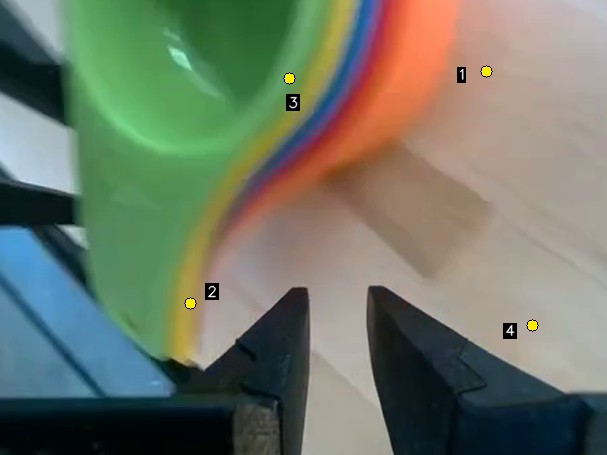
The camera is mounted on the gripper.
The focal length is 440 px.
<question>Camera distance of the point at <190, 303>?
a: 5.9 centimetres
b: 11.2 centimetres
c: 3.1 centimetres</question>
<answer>b</answer>
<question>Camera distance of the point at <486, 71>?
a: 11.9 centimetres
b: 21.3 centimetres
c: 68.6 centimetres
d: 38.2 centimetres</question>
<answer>a</answer>
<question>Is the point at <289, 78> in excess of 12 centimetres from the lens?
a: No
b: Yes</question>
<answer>a</answer>
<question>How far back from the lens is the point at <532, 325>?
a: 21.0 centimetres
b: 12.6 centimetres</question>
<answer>b</answer>
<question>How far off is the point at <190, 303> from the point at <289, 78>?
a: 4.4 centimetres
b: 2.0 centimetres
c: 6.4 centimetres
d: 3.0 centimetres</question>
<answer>c</answer>
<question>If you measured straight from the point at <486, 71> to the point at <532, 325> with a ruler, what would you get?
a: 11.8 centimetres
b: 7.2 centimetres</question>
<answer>b</answer>
